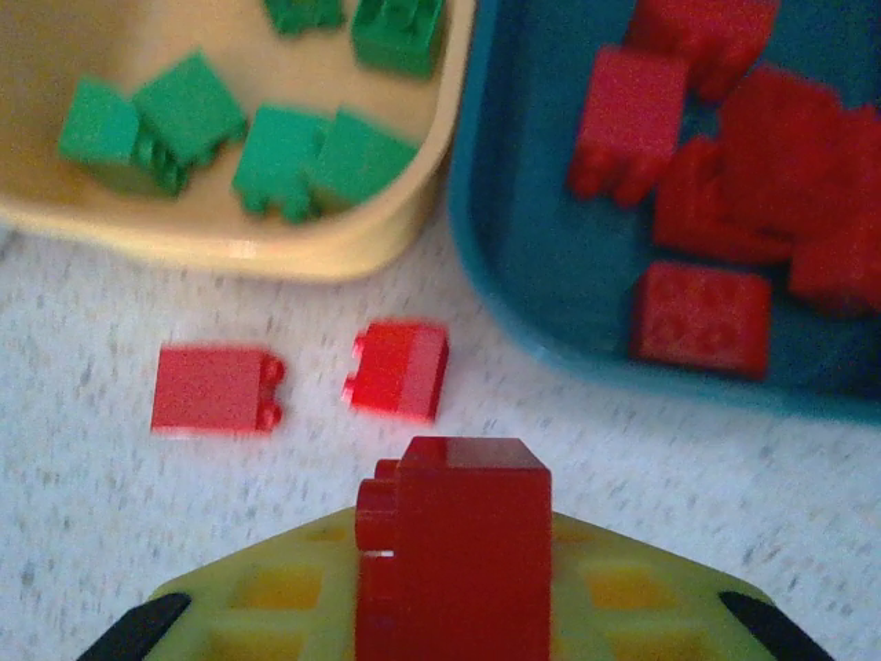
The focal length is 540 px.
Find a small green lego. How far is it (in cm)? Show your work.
Location: (187, 106)
Endpoints: (158, 137), (227, 89)
Span in pixels = sqrt((227 - 158)^2 + (137 - 89)^2) = 84 px
Real span ≈ 3.2 cm
Distance from the camera = focal length * real span / span in pixels = 540 * 3.2 / 84 = 20.6 cm
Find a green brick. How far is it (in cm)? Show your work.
Location: (285, 137)
Endpoints: (271, 206), (288, 108)
Span in pixels = sqrt((288 - 271)^2 + (206 - 108)^2) = 99 px
Real span ≈ 3.8 cm
Distance from the camera = focal length * real span / span in pixels = 540 * 3.8 / 99 = 20.7 cm
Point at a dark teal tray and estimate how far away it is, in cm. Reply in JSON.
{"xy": [555, 262], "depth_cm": 20.5}
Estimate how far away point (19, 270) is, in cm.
21.8
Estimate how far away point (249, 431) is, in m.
0.188
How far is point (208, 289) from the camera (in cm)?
21.3
